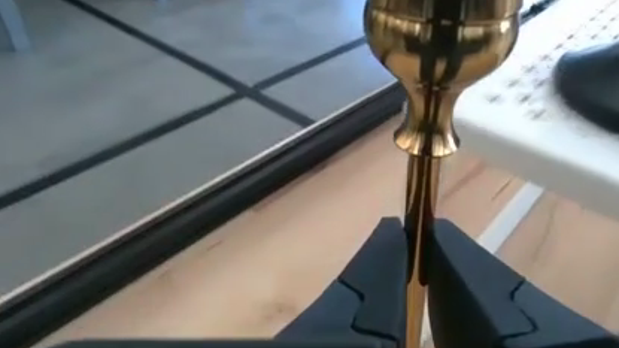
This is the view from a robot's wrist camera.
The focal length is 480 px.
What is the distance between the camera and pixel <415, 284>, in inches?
3.8 in.
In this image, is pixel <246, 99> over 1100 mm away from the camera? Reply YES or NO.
YES
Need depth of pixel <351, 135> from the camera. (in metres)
Looks like 0.423 m.
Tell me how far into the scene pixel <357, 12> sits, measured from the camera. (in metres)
It's about 3.081 m away.
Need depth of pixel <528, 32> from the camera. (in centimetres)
About 24.1 cm.
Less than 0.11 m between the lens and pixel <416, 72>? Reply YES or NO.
YES
